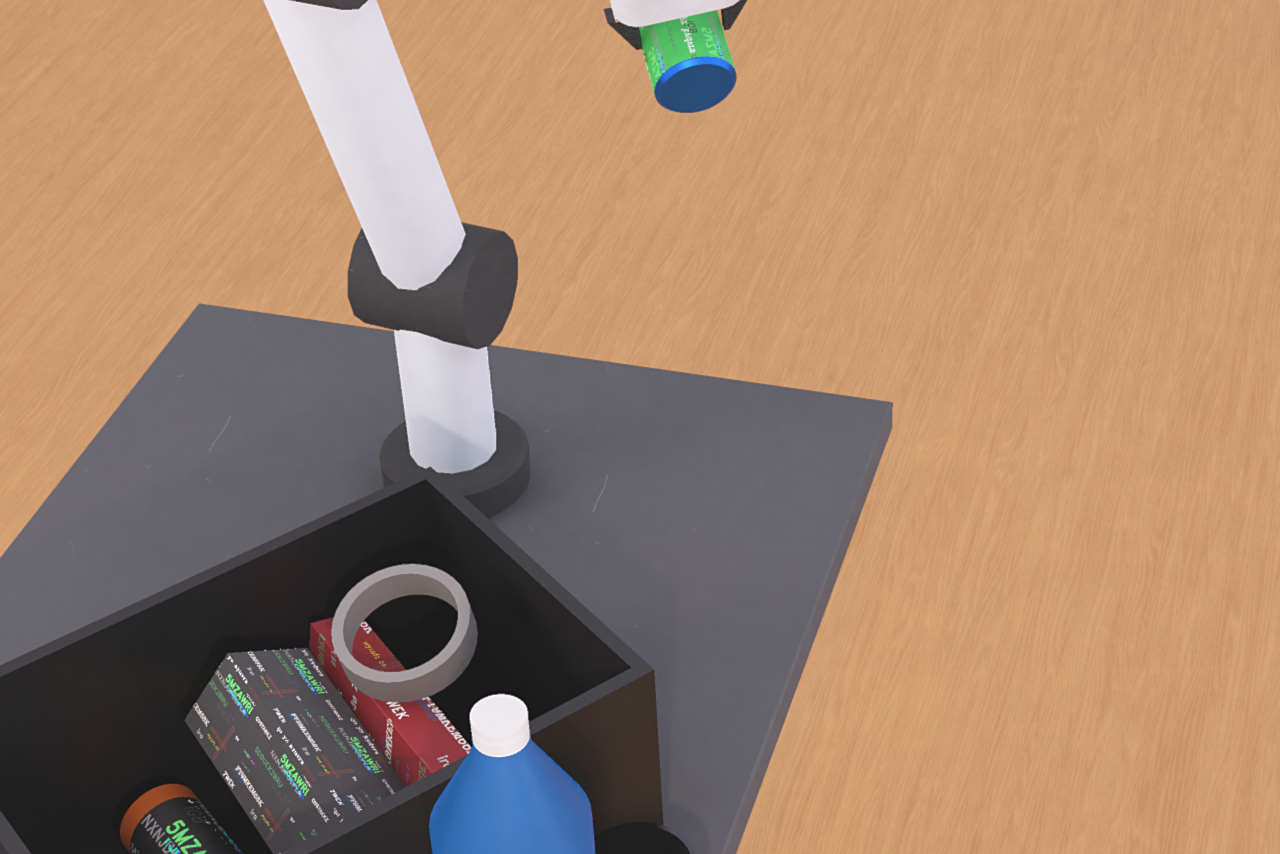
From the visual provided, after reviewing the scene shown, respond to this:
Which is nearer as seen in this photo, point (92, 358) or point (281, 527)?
point (281, 527)

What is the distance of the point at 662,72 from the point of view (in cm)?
211.0

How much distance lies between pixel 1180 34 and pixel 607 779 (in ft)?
9.97

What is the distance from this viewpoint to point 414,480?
5.422 ft

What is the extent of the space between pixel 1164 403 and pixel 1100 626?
48.4 centimetres

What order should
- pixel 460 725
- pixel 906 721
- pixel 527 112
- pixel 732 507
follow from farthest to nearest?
pixel 527 112, pixel 906 721, pixel 732 507, pixel 460 725

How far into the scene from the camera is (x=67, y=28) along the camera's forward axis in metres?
4.47

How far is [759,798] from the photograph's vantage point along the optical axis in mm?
2843

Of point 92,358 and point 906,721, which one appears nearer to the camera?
point 906,721

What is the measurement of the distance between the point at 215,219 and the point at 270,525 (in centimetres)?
210.4

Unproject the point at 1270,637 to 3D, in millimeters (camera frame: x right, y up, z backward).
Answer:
(783, -261, -3020)

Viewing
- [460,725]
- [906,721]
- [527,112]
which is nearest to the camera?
[460,725]

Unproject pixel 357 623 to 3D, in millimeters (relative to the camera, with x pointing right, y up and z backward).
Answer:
(-185, -129, -1596)

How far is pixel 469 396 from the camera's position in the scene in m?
1.84

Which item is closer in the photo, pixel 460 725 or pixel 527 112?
pixel 460 725

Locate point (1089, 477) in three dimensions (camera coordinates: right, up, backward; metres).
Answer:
(0.607, -0.068, -3.287)

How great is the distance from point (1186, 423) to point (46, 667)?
7.101 feet

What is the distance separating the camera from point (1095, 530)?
10.495ft

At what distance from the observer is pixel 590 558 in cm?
184.2

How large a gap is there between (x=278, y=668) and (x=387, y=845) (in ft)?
0.62

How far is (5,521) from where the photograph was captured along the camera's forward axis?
3.32m

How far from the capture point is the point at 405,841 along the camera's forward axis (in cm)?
143.0

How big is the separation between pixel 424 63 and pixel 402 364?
254.2 centimetres
